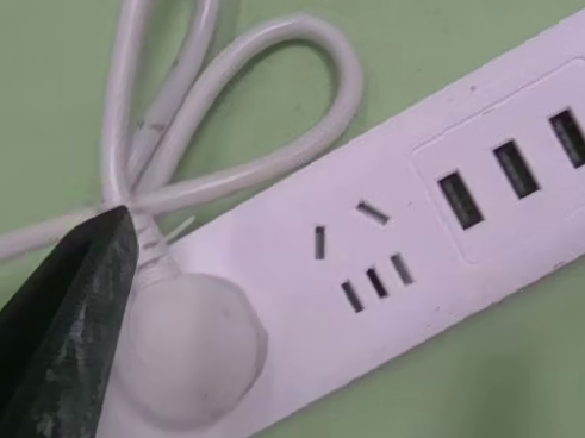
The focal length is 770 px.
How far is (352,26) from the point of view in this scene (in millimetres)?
210

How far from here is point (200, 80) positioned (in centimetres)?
20.1

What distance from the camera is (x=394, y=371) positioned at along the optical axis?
20.3cm

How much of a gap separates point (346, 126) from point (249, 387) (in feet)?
0.227

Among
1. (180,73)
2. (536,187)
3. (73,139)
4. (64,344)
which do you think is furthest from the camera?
(73,139)

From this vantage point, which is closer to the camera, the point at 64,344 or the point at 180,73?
the point at 64,344

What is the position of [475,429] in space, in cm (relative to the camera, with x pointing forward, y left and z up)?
(19.8, -4.9, -5.6)

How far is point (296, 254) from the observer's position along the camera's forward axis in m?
0.178

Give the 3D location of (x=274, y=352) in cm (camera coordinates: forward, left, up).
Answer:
(17.8, 0.4, -3.1)

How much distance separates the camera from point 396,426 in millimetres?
202

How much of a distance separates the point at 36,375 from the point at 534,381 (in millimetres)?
144

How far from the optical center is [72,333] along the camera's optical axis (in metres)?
0.097

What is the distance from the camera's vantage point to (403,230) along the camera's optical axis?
0.568ft

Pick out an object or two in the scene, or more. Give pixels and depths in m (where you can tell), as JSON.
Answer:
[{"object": "attached white cable", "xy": [330, 120]}, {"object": "white plug", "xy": [193, 352], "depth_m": 0.166}]

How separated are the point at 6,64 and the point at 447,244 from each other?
0.137m

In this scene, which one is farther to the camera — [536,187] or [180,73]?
[180,73]

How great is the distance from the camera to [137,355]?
168 mm

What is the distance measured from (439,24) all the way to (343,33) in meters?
0.026
